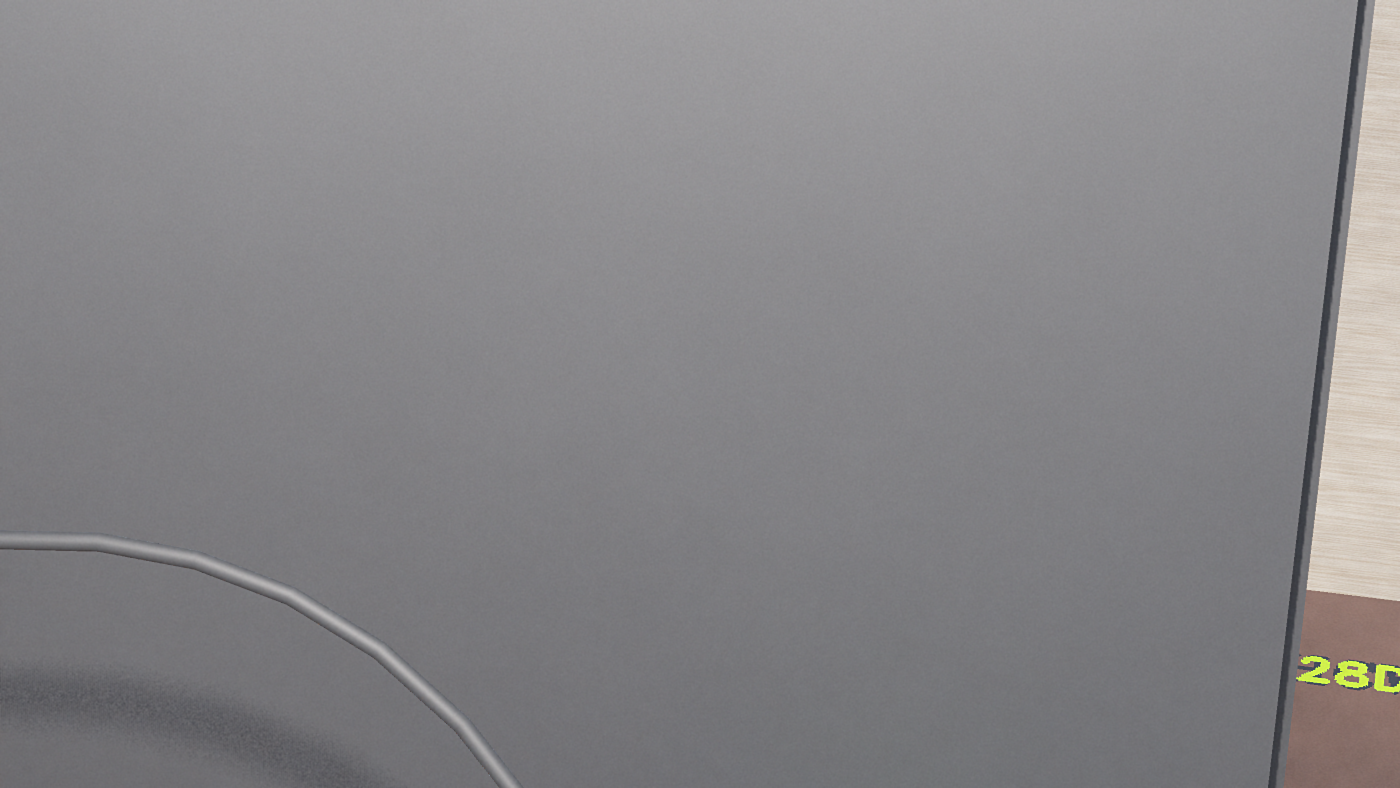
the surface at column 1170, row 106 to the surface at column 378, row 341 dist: 0.182 meters
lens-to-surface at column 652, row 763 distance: 0.972 meters
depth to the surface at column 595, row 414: 0.927 meters
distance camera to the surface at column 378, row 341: 0.925 meters
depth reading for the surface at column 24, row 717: 0.991 meters
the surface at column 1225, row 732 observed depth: 0.945 meters
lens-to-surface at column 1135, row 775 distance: 0.954 meters
